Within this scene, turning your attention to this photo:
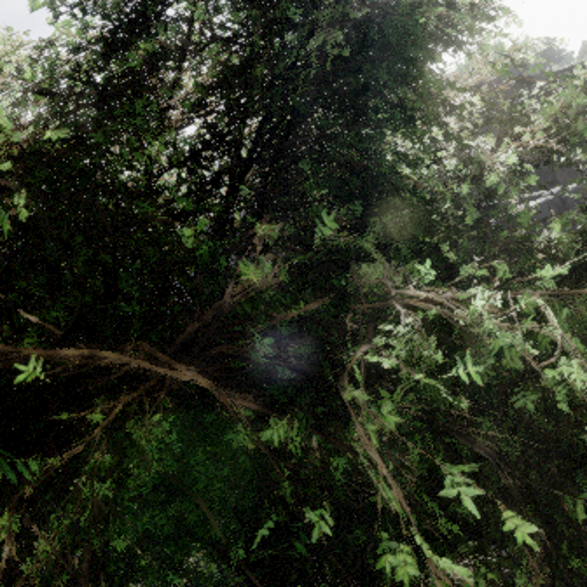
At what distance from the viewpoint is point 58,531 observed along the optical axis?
116cm

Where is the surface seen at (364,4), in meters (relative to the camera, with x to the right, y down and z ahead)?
(0.41, -1.60, 3.01)

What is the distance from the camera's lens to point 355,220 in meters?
2.77

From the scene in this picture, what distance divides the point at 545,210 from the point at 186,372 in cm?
1190

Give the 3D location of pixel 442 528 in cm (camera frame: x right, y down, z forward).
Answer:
(37, 56, 132)

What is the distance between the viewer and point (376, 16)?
3014 millimetres

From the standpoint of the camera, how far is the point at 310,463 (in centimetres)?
150

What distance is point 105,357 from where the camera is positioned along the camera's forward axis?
135 cm

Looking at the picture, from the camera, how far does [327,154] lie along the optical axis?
379cm

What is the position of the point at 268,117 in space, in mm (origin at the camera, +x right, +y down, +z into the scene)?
(-146, -1193, 3777)

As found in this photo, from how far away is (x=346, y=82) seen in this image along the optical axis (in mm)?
3463

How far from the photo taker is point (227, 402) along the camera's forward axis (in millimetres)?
1355

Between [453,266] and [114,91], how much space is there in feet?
9.87

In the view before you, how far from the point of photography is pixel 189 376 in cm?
139
